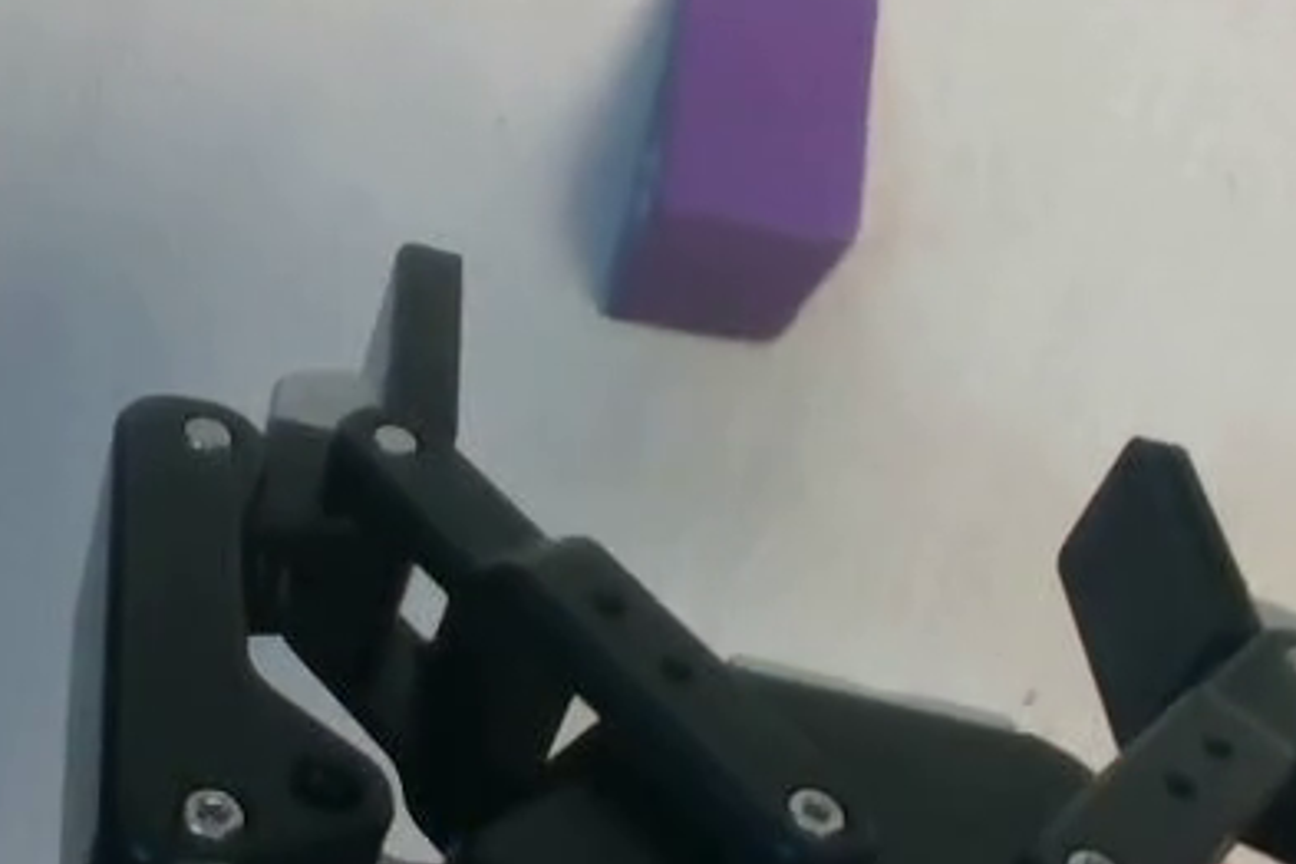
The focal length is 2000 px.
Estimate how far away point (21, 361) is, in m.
0.33
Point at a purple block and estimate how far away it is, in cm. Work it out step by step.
Pixel: (750, 176)
Edge pixels: (652, 127), (862, 169)
Size in pixels = √((862 − 652)² + (169 − 127)²) = 214 px
True size ≈ 3.1 cm
Depth = focal length × true size / size in pixels = 2000 × 3.1 / 214 = 29.0 cm
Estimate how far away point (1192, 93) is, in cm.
31.0
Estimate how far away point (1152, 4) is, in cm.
30.2
